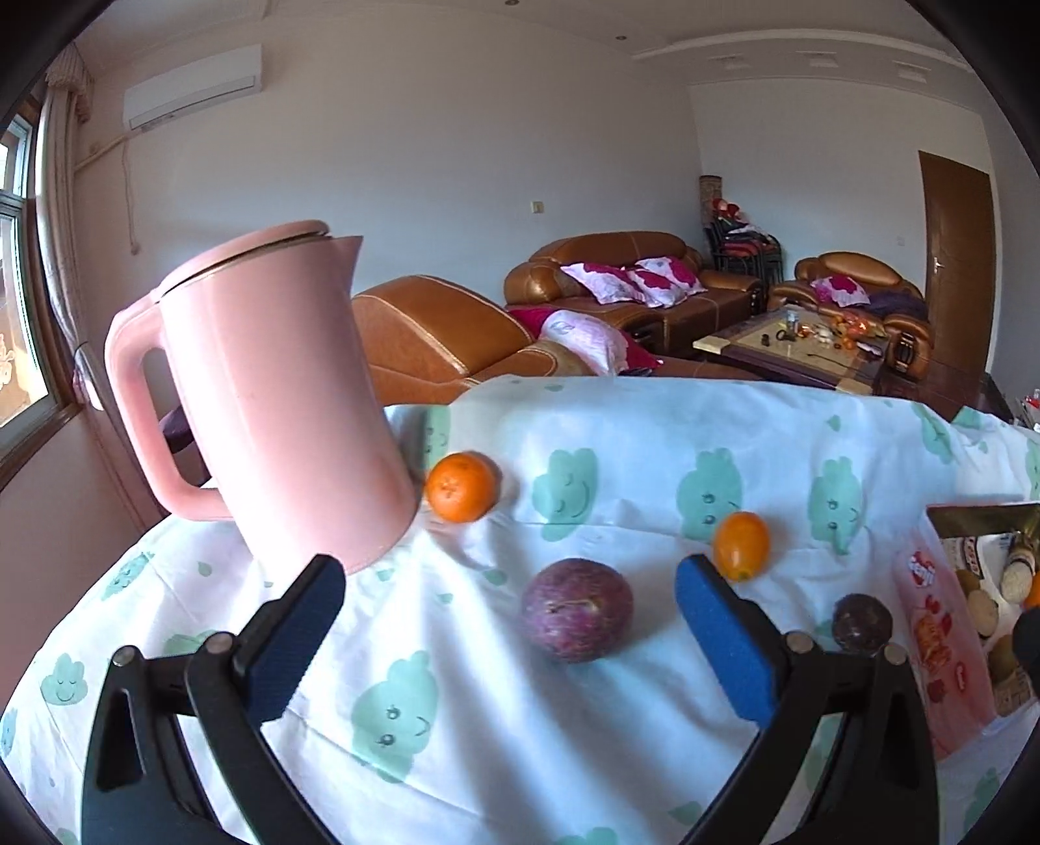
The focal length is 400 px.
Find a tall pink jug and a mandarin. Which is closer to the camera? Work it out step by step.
Tall pink jug: pixel (280, 403), depth ≈ 19.3 cm
Mandarin: pixel (462, 486), depth ≈ 25.7 cm
Depths: 19.3 < 25.7
Closer: tall pink jug
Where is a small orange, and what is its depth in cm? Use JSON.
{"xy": [740, 545], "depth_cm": 18.1}
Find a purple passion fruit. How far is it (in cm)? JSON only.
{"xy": [578, 610], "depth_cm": 14.7}
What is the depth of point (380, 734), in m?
0.136
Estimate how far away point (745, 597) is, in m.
0.176
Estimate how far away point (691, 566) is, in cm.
9.8
